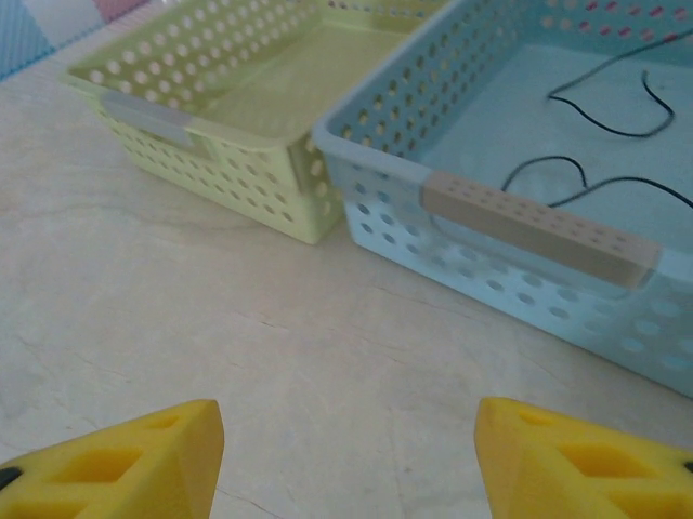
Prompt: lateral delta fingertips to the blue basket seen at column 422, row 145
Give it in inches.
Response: 2.1 in to the right

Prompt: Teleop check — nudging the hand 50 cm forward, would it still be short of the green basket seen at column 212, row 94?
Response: No

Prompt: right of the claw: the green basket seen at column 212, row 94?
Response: No

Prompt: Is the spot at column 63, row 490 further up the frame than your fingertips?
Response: No

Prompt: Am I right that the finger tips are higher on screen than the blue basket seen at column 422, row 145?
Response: No

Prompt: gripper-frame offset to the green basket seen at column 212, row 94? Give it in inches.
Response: 4.7 in to the left, 1.5 in up, 13.4 in forward

